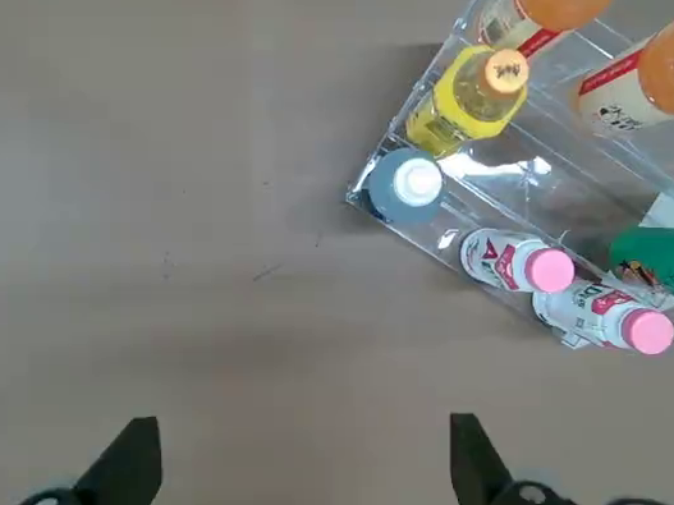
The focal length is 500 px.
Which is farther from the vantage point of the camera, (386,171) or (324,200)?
(324,200)

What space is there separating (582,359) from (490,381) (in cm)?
12.5

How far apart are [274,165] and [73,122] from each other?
10.09 inches

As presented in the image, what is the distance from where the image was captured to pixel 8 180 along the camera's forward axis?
61.6cm

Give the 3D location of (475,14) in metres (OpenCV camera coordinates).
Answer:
(0.118, -0.204, 0.418)

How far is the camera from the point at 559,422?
65.7cm

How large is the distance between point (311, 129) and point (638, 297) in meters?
0.415

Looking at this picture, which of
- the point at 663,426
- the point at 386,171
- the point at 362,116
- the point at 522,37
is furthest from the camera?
the point at 663,426

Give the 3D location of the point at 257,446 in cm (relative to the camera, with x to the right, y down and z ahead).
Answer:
(-10.4, 25.5, 65.1)

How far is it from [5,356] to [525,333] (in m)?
0.673

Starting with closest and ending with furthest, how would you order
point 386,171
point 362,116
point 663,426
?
point 386,171 < point 362,116 < point 663,426

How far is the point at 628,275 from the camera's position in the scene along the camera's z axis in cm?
50.7

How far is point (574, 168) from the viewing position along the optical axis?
0.524m

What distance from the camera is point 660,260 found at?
1.499 ft

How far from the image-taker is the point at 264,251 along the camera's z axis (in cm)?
63.1

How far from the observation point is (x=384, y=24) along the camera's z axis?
24.01 inches

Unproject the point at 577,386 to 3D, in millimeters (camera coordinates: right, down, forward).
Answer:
(317, 177, 653)

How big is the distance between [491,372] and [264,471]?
1.070 feet

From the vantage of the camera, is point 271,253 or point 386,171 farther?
point 271,253

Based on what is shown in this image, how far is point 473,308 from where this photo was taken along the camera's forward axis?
2.106 feet

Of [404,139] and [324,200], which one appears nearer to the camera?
[404,139]

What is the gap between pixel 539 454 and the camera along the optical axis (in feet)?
2.164

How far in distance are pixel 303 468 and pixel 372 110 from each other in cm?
47.3
